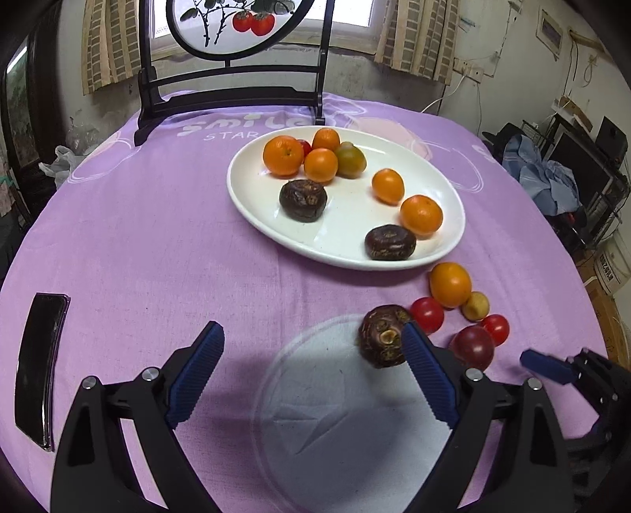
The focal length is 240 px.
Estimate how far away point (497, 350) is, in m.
0.161
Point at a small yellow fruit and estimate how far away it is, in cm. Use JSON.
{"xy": [476, 309], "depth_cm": 16.6}
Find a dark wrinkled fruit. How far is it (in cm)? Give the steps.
Position in the image: (303, 198)
Endpoints: (279, 193), (325, 205)
Apparent size = sqrt((325 - 279)^2 + (205 - 193)^2) = 48 px
True size: about 4.2 cm
Distance = focal length * true size / apparent size = 240 * 4.2 / 48 = 21.0 cm
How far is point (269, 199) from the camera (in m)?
0.236
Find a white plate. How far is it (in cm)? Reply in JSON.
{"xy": [334, 239], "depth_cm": 21.0}
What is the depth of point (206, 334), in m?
0.097
